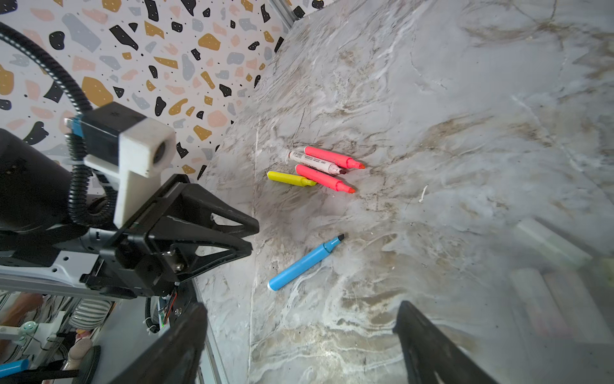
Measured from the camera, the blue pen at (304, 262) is 26.8 centimeters away.
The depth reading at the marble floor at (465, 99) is 23.4 centimeters.
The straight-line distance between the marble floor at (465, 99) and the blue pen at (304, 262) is 25.1 centimeters.
